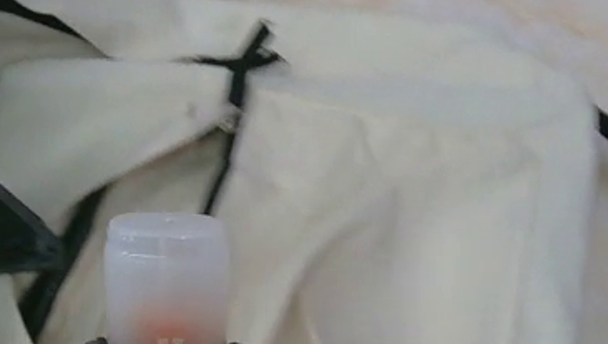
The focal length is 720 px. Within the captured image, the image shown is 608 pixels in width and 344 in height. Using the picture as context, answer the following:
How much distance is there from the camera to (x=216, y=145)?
359 mm

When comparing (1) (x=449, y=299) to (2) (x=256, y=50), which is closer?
(1) (x=449, y=299)

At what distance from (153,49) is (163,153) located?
9.7 cm

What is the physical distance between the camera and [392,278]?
32.6 cm

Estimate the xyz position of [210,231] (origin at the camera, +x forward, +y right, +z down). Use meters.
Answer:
(0.139, -0.018, 0.012)

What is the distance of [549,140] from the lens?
0.375 meters

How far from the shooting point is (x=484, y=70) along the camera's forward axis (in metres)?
0.402

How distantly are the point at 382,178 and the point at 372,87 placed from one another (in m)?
0.064

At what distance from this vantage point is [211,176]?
1.150ft

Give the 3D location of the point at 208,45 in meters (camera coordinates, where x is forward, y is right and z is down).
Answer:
(0.432, -0.058, -0.074)

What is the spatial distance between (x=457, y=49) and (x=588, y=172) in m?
0.097

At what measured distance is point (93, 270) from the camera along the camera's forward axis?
1.084 ft

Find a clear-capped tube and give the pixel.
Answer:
[165, 260]

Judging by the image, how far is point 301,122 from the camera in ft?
1.197

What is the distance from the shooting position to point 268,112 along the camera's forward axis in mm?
365

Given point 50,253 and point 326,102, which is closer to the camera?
point 50,253

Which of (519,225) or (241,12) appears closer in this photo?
(519,225)

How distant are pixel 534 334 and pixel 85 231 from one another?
0.209m
